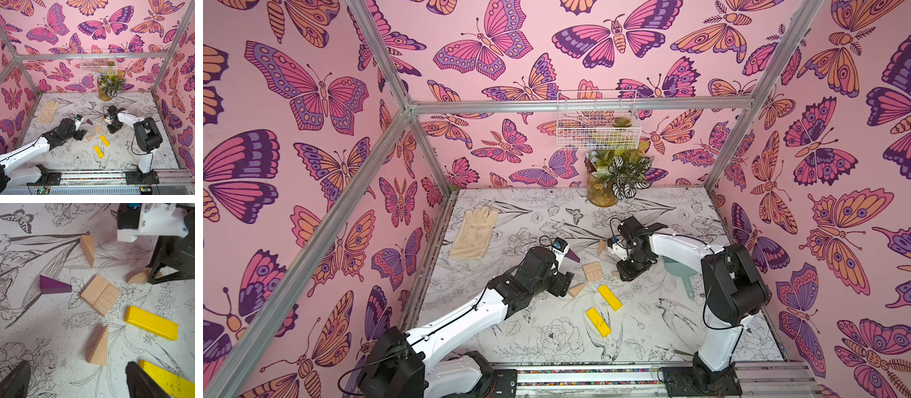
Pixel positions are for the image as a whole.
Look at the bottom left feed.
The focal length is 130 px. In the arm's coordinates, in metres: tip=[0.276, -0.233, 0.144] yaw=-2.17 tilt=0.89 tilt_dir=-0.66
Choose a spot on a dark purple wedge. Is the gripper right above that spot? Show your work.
Dark purple wedge: at (53, 285)
Spot straight below the gripper: (74, 362)
Error right in the image ≈ -0.038 m
Error up in the image ≈ 0.119 m
Image right, in the arm's axes = (cos(yaw), sin(yaw)) = (cos(-2.17), sin(-2.17)) = (-0.564, -0.826)
Image up, in the arm's axes = (-sin(yaw), cos(yaw)) = (0.826, -0.564)
Move = error right × image right + error up × image up = -0.038 × (-0.564, -0.826) + 0.119 × (0.826, -0.564) = (0.120, -0.036) m
Goal = tip + move = (0.276, -0.233) + (0.120, -0.036) = (0.396, -0.269) m
Length of the move = √(0.120² + (-0.036)²) = 0.125 m
Lined up (within 0.02 m)? 0.125 ≥ 0.02, so no
